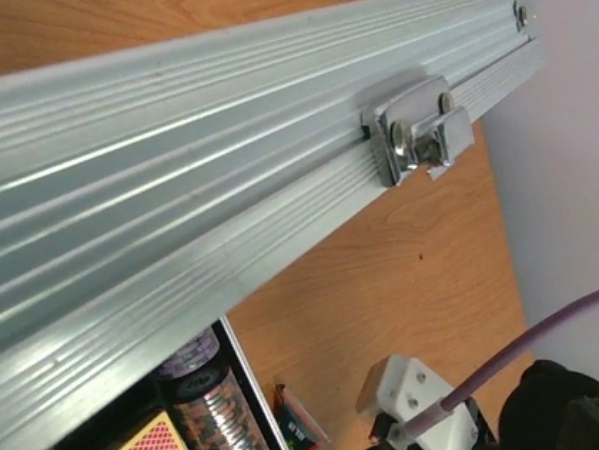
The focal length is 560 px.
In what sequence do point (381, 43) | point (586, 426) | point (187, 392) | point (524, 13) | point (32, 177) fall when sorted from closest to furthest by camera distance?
point (32, 177) < point (586, 426) < point (381, 43) < point (524, 13) < point (187, 392)

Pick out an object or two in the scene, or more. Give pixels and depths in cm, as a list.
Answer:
- raised ribbed lid (136, 173): 7.4 cm

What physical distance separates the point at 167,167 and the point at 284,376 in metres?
0.350

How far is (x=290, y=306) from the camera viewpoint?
16.69 inches

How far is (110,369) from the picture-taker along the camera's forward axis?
0.225 feet

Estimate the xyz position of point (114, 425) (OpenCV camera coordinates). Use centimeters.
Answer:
(-9.6, 10.4, 28.9)

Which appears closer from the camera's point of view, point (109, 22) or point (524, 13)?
point (524, 13)

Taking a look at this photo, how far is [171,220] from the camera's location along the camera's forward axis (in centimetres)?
7.7

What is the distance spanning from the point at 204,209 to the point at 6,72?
0.264 metres

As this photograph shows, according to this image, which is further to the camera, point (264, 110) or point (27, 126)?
point (264, 110)

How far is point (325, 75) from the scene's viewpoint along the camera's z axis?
103mm

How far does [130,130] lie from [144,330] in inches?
1.04

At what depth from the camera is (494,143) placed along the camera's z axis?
83.3 centimetres

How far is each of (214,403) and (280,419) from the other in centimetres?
10.0

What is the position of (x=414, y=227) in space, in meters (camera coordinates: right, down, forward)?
(0.120, 0.003, 0.583)

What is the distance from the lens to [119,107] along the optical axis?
0.243ft

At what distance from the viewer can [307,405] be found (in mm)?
419

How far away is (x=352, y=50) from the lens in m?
0.110
